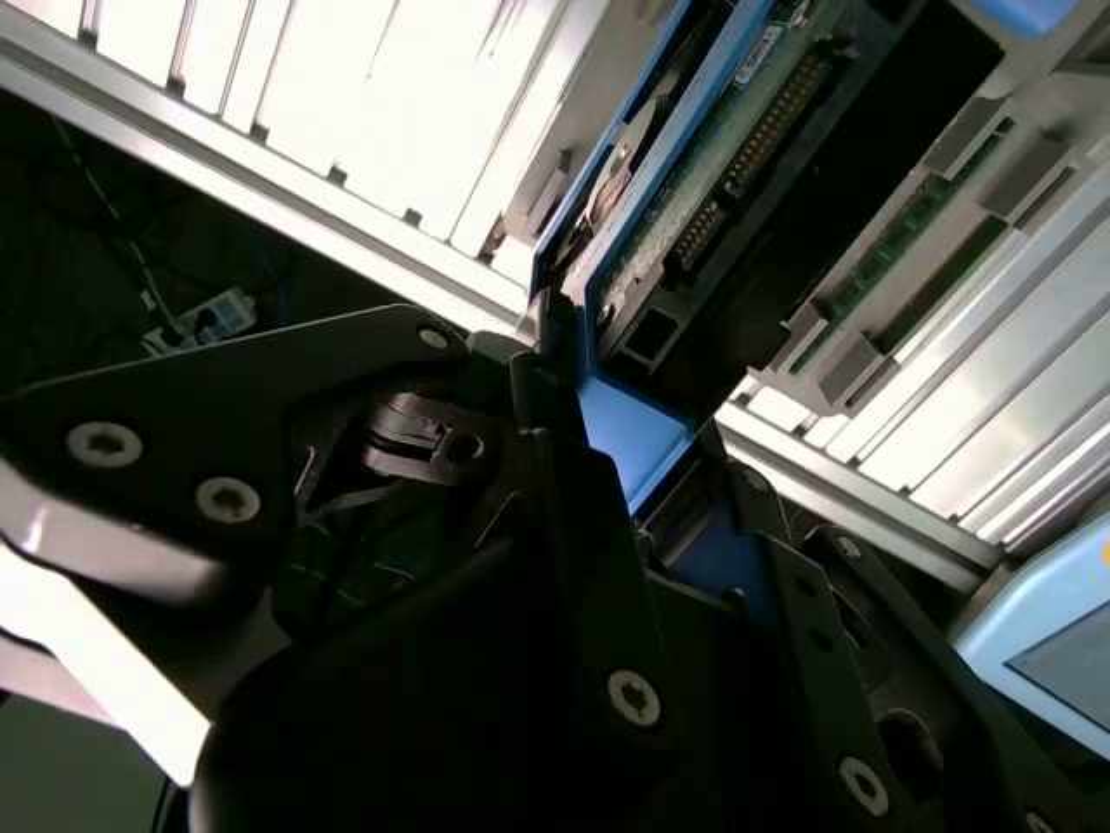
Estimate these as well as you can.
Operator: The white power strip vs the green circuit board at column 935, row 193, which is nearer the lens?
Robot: The green circuit board.
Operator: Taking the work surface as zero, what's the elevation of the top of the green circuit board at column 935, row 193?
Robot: 2.7 cm.
